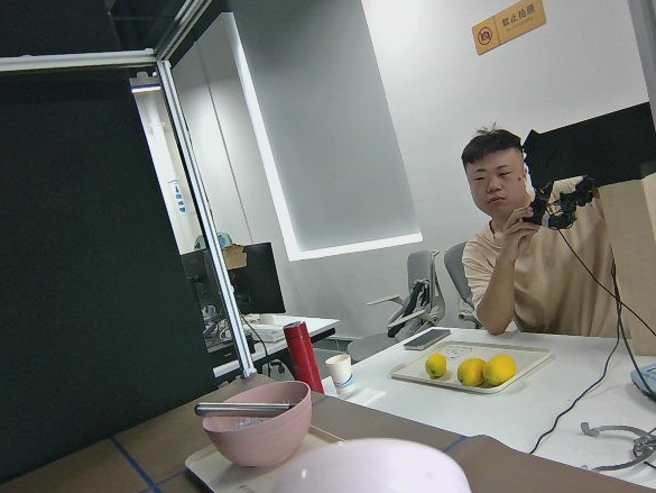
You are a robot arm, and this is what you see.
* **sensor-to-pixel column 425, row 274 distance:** 2.81 meters
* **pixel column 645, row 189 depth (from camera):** 1.06 meters
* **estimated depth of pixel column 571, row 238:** 1.43 meters
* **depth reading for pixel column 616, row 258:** 1.15 meters
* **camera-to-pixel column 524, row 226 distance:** 1.26 meters
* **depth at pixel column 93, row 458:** 1.15 meters
